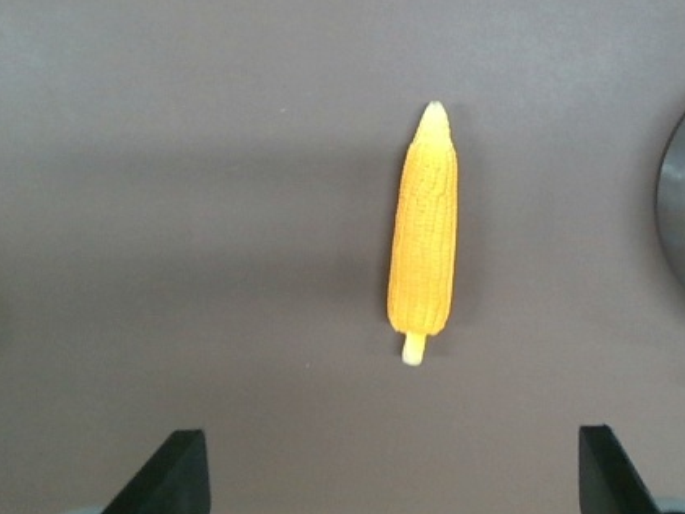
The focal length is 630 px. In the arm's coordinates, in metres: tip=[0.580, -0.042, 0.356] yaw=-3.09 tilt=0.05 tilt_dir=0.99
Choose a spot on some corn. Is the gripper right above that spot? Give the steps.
Corn: at (427, 205)
Spot straight below the gripper: (431, 221)
Error right in the image ≈ -0.003 m
Error up in the image ≈ 0.011 m
Image right, in the arm's axes = (cos(yaw), sin(yaw)) = (cos(-3.09), sin(-3.09)) = (-0.999, -0.052)
Image up, in the arm's axes = (-sin(yaw), cos(yaw)) = (0.052, -0.999)
Move = error right × image right + error up × image up = -0.003 × (-0.999, -0.052) + 0.011 × (0.052, -0.999) = (0.004, -0.011) m
New position = tip + move = (0.580, -0.042) + (0.004, -0.011) = (0.584, -0.053) m
Length of the move = √(0.004² + (-0.011)²) = 0.012 m
Lined up (within 0.02 m)? 0.012 < 0.02, so yes
